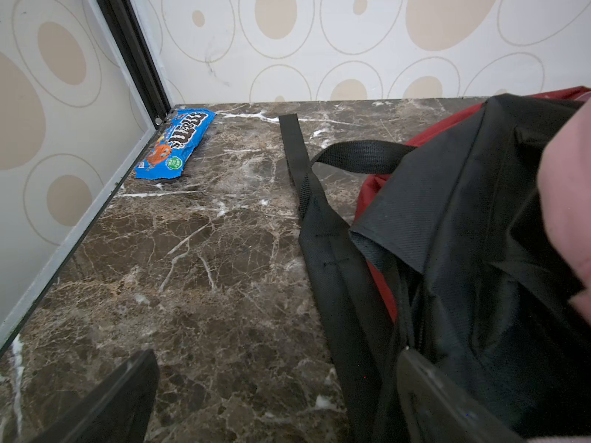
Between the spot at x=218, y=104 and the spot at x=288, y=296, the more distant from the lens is the spot at x=218, y=104.
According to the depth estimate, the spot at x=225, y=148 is 31.3 centimetres from the camera.
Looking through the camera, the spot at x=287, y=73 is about 39.0 centimetres away.
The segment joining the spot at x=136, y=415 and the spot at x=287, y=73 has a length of 42.1 centimetres.
